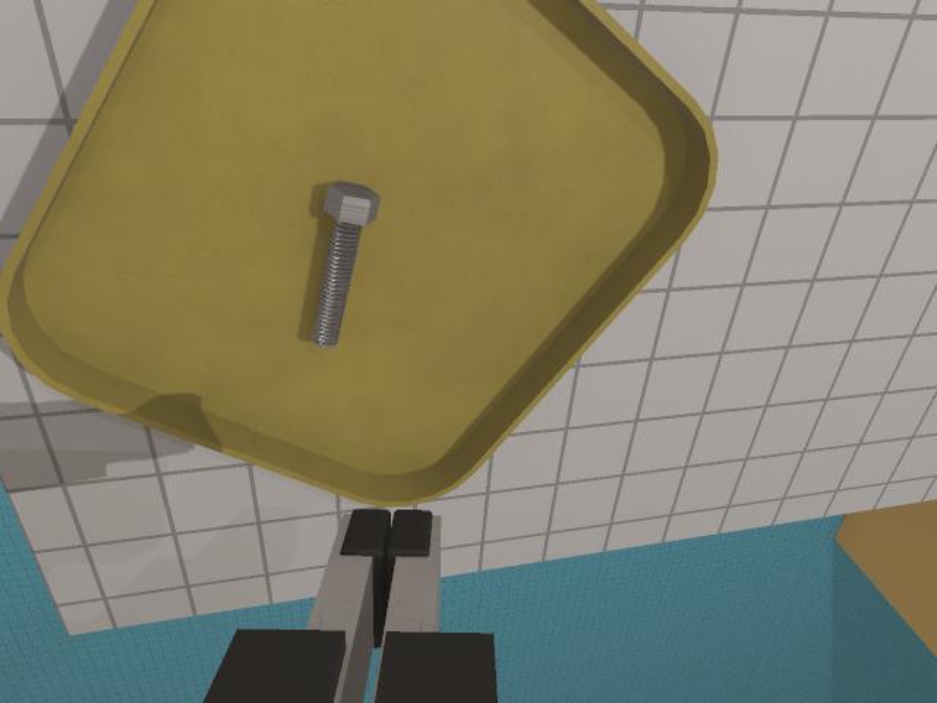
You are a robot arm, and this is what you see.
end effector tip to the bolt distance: 4 inches
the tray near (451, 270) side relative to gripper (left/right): Right
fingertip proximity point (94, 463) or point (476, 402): Point (476, 402)
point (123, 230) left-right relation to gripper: Left
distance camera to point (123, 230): 9 inches
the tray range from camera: 10 inches
